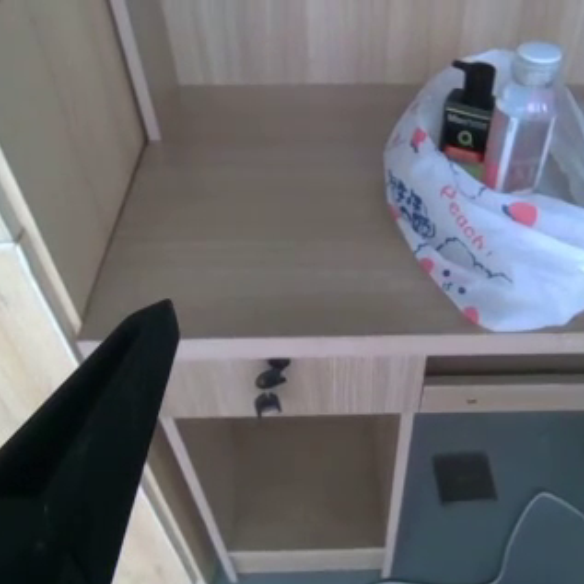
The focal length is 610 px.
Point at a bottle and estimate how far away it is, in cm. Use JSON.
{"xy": [524, 111], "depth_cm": 49.3}
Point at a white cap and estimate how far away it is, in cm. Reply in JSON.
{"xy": [540, 56], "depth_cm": 47.1}
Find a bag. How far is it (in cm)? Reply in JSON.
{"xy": [524, 255], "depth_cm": 49.0}
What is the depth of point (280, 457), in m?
1.032
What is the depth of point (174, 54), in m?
0.747
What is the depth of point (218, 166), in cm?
66.6
